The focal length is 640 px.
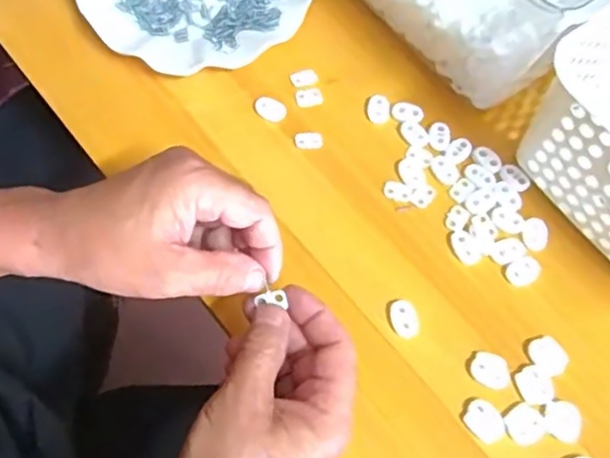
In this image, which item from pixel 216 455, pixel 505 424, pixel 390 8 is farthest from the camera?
pixel 390 8

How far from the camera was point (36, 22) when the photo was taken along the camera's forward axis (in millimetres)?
483

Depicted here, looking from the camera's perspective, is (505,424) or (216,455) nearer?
(216,455)

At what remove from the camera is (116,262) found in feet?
1.050

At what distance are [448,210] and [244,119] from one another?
16.0cm

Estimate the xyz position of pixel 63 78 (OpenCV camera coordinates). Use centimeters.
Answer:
(-18.2, -11.4, 47.1)

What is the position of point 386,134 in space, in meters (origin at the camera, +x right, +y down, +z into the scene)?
(0.059, -0.070, 0.472)

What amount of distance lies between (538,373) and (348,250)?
139 mm

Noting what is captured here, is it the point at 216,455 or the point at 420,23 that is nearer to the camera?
the point at 216,455

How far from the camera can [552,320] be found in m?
0.427

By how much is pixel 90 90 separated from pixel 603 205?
1.186ft

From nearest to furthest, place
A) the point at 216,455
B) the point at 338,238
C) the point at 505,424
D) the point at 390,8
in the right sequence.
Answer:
1. the point at 216,455
2. the point at 505,424
3. the point at 338,238
4. the point at 390,8

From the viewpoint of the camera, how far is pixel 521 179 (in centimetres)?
46.3

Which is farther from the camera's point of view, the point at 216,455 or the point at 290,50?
the point at 290,50

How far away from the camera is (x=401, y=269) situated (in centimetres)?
43.4

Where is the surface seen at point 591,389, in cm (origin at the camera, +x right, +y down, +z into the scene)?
(17.5, 9.8, 41.1)

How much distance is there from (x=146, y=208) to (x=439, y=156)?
0.234 m

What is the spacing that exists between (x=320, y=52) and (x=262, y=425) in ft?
0.950

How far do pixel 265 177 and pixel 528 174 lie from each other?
18.6 cm

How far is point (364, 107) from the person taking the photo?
0.480 meters

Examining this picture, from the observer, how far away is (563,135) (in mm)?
405

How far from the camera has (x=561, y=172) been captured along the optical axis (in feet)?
1.396

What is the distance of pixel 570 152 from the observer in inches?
16.06
